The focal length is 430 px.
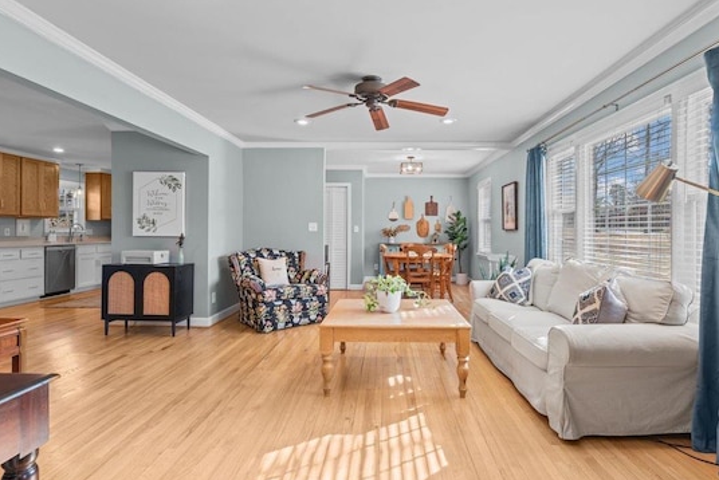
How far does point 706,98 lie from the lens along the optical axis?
2.46m

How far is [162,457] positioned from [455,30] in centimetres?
297

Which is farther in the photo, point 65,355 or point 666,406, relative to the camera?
point 65,355

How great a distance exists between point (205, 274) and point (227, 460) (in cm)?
330

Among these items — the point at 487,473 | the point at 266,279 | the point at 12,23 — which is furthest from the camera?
the point at 266,279

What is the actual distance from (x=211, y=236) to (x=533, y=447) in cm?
420

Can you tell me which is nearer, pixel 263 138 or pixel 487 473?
pixel 487 473

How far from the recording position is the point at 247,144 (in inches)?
242

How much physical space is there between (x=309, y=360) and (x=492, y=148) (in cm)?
400

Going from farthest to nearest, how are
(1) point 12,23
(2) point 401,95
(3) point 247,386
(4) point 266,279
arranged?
(4) point 266,279 → (2) point 401,95 → (3) point 247,386 → (1) point 12,23

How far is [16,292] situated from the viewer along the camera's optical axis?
22.0ft

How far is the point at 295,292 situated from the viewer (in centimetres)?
530

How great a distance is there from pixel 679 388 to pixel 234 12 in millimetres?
3338

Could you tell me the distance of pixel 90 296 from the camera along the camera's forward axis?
7.63 metres

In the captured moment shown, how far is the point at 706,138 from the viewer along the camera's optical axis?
2483mm

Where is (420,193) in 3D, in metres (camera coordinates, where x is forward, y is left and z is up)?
(9.47, -1.38, 1.05)

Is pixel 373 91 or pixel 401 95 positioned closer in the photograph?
pixel 373 91

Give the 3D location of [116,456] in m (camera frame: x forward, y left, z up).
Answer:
(2.34, 1.27, -1.13)

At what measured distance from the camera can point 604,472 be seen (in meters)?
2.08

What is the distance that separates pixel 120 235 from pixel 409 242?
18.9 feet

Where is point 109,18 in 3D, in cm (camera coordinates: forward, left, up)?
(258, 149, 133)

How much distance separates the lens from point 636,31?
103 inches

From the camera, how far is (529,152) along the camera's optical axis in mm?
4995
